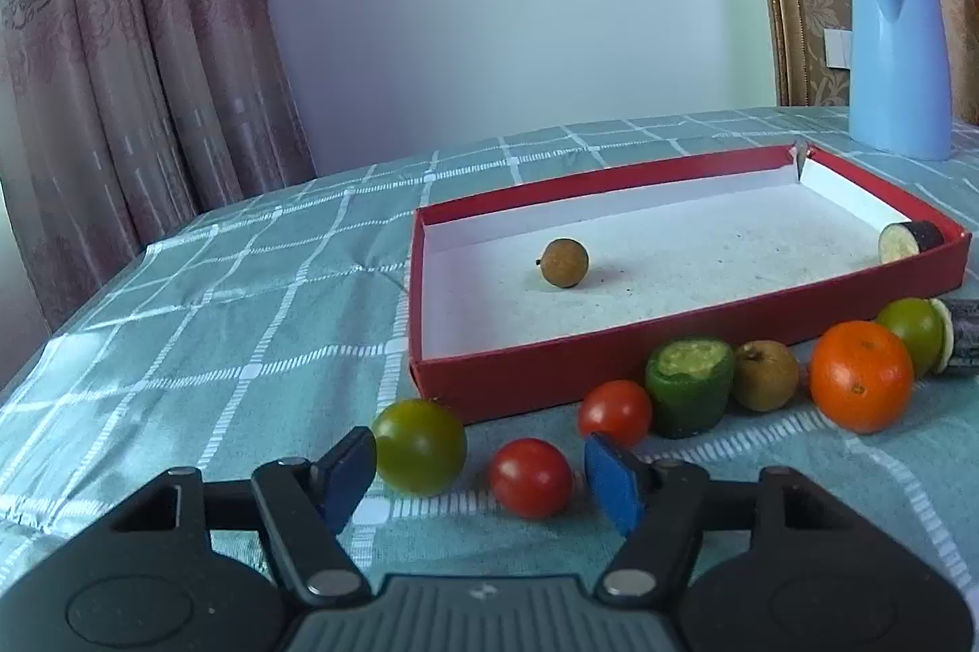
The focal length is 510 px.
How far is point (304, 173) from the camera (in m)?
1.329
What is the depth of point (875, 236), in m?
0.262
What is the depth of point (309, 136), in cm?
129.5
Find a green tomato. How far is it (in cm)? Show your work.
Location: (420, 446)
Opposite edges: (414, 399), (428, 497)
Span in the image = sqrt((428 - 414)**2 + (497 - 399)**2) = 99 px
Real span ~ 3.4 cm
Distance = focal length * real span / span in the image = 510 * 3.4 / 99 = 17.5 cm
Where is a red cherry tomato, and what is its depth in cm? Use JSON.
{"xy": [531, 478], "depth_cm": 14.7}
